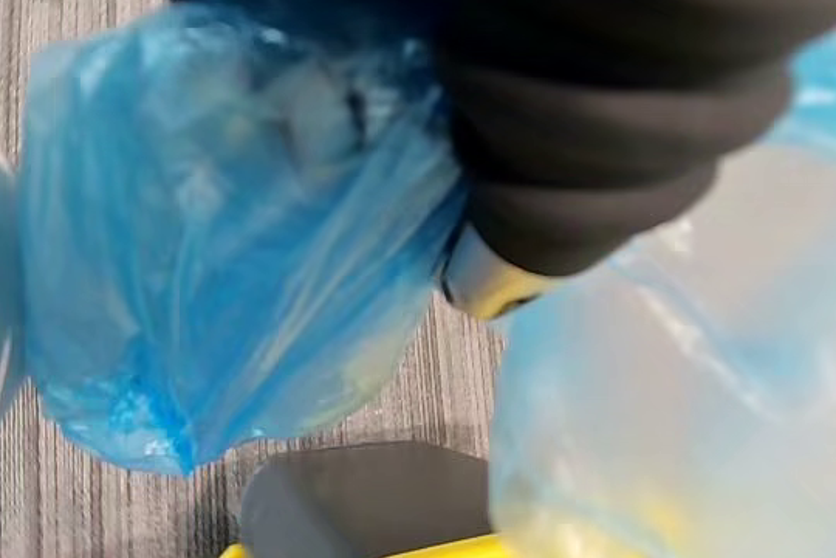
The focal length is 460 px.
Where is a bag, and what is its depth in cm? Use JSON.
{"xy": [242, 196], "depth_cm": 7.8}
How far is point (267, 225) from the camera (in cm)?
8.1
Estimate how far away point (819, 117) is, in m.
0.131
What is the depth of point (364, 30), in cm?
7.0
